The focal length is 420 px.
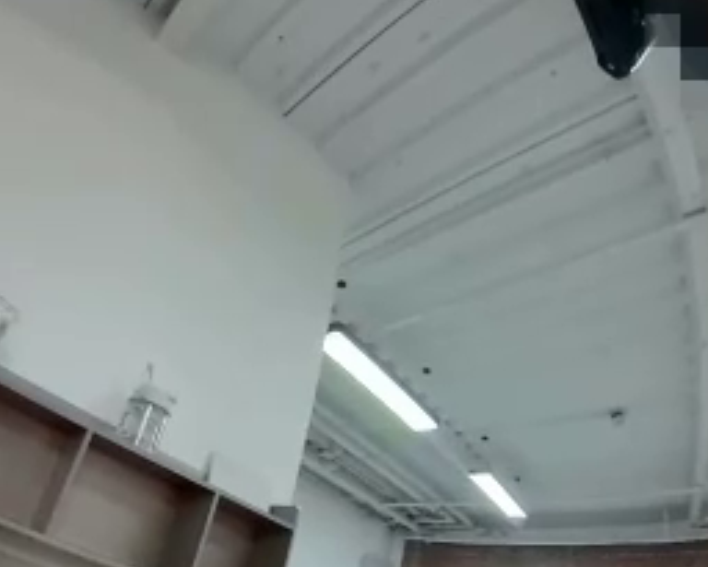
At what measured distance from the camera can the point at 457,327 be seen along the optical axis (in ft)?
9.818

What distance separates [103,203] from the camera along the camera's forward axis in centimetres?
96.6

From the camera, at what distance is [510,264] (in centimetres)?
259.4

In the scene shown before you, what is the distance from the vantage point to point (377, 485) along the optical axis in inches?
189.22

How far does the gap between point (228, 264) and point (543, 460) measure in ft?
13.714

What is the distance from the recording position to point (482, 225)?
2.425m

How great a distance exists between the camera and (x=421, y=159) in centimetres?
218.0

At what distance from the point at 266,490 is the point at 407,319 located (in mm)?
2063

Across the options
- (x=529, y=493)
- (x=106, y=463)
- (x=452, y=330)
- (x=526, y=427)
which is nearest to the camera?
(x=106, y=463)

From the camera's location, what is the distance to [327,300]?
159.8 cm

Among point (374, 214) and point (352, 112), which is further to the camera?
point (374, 214)

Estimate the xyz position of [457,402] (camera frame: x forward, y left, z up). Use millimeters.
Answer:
(3632, -899, -941)

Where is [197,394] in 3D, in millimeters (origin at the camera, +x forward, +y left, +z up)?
(955, 369, -262)

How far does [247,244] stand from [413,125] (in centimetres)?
110.2

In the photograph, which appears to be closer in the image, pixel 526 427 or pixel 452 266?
pixel 452 266

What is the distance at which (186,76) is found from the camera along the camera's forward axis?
4.984 feet

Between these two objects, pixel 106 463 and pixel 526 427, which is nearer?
pixel 106 463

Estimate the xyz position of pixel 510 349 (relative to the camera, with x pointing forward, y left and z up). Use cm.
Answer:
(309.0, -109.1, -41.1)

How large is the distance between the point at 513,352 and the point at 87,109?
2.914 metres

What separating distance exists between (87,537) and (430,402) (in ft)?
10.930

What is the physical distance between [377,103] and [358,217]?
63.5 centimetres

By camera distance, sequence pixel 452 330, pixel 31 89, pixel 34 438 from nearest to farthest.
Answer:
1. pixel 34 438
2. pixel 31 89
3. pixel 452 330

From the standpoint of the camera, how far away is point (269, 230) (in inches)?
58.25
